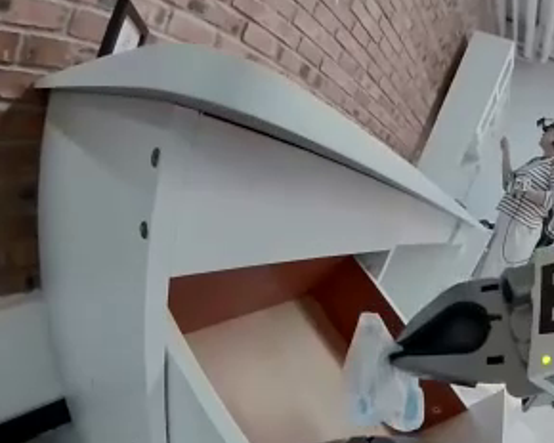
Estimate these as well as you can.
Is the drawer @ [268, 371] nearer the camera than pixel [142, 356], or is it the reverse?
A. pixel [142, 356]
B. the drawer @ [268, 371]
A
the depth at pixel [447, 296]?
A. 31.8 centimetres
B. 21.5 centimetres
B
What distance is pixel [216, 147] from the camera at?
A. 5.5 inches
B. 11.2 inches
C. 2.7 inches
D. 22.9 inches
A
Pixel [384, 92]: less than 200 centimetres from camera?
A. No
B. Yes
B
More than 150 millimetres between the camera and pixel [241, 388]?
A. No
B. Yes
B
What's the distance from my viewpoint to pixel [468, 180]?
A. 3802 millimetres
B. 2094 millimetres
B
